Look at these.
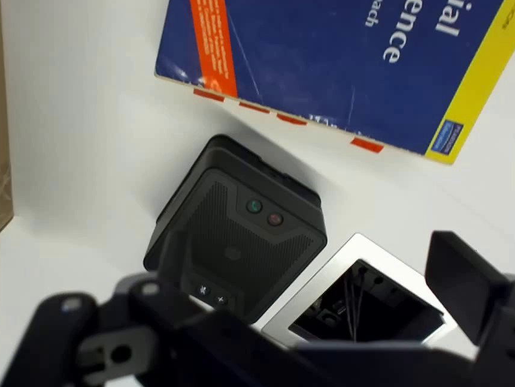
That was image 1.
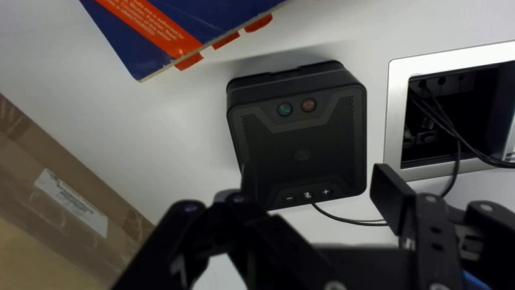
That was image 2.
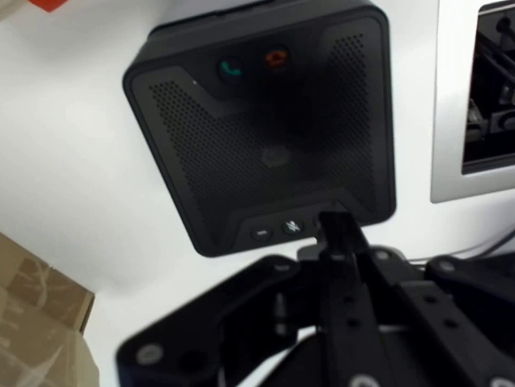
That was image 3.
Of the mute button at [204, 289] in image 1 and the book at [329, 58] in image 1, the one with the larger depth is the mute button.
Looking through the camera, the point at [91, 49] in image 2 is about 27 cm away.
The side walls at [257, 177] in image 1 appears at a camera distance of 36 cm.
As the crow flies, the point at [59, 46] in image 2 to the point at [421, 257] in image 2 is 32 cm.
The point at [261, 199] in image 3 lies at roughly 20 cm from the camera.
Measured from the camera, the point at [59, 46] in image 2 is 27 cm away.
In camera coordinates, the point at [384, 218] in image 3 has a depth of 21 cm.
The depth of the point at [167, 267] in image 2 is 8 cm.
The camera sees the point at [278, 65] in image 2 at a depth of 30 cm.
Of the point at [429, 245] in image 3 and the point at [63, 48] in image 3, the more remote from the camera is the point at [429, 245] in image 3.
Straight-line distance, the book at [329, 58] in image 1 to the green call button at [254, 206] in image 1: 12 cm.
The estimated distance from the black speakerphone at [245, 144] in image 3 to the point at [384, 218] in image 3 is 9 cm.
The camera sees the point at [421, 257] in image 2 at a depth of 8 cm.
